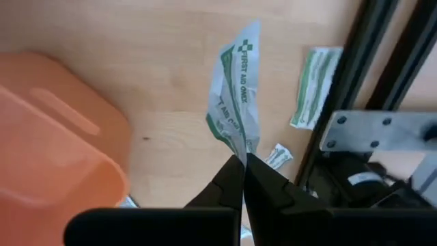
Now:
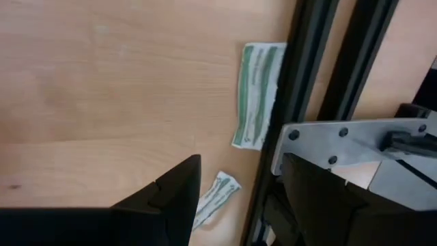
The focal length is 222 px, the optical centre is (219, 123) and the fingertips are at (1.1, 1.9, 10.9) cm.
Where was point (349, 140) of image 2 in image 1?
[392, 129]
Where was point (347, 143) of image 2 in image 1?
[390, 131]
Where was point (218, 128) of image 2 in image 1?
[281, 111]
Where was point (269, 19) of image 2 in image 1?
[330, 29]
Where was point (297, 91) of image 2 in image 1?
[348, 86]
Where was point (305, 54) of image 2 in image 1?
[358, 57]
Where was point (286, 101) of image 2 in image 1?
[338, 93]
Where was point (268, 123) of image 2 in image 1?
[320, 109]
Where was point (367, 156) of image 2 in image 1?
[409, 144]
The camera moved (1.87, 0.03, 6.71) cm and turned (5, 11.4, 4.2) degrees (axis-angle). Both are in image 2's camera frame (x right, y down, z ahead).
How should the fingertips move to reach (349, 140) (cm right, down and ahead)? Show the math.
Same point in image 1: (392, 129)
Lens distortion: small, but the shift is too small to rely on once the turn is undone
Depth by eye: about 20.4 cm
Right of the camera: about 12.1 cm
Down from the camera: about 1.5 cm
From the fingertips = (right, down, depth) - fingertips = (12.1, 1.5, 20.4) - (1.1, 1.9, 10.9) = (11.0, -0.4, 9.5) cm
Between the fingers? no
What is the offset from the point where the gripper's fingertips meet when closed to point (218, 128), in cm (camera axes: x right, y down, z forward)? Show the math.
Same point in image 1: (281, 111)
Lens distortion: small
Corrected for the turn = (281, 111) rotated by (-5, -11.4, -4.2) degrees = (235, 128)
Shift in x = 235 - 218 = 17 px
Pixels from centre = 235 - 219 = 16 px
Depth = (focal length * move right - pixels from centre * move ahead) / shift = (222 * 1.87 - 16 * 6.71) / 17 = (415.14 - 107.36) / 17 = 307.78 / 17 = 18.1 cm
Right of the camera = (x - centre x) * depth / focal length = (218 - 219) * 18.1 / 222 = -0.1 cm
Down from the camera = (y - centre y) * depth / focal length = (128 - 123) * 18.1 / 222 = 0.4 cm
From the fingertips = (right, down, depth) - fingertips = (-0.1, 0.4, 18.1) - (1.1, 1.9, 10.9) = (-1.2, -1.5, 7.2) cm
Between the fingers? no
